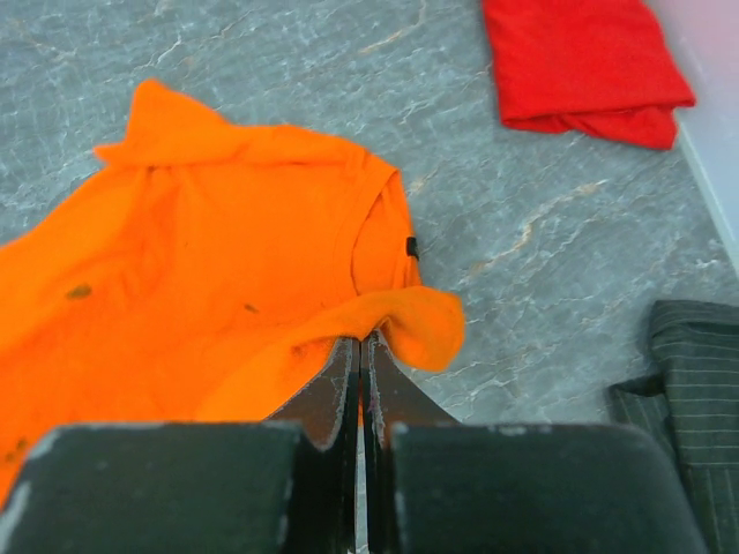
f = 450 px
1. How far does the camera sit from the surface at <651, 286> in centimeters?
roughly 41.1 cm
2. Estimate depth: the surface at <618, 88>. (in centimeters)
roughly 44.1 cm
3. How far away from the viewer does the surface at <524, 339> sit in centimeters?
roughly 40.0 cm
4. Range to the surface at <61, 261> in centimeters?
roughly 37.4 cm
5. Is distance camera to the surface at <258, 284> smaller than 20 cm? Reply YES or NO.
NO
